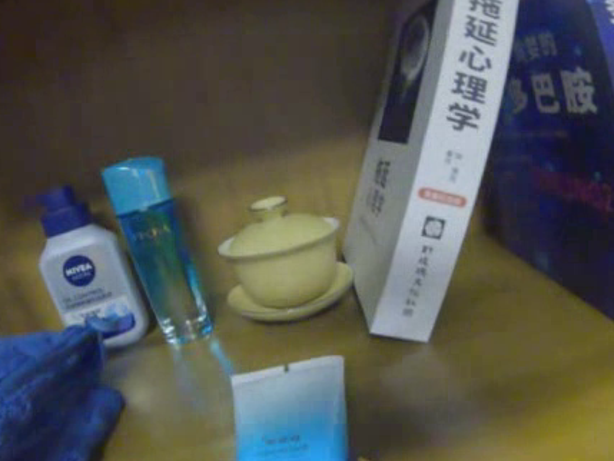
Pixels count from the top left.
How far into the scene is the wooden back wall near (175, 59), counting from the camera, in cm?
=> ~33.9 cm.
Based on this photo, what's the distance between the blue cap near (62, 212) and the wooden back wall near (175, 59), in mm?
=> ~161 mm.
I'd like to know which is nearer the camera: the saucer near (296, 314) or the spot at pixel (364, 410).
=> The spot at pixel (364, 410).
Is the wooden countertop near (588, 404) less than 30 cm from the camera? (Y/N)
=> Y.
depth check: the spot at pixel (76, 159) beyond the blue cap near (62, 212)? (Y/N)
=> Y.
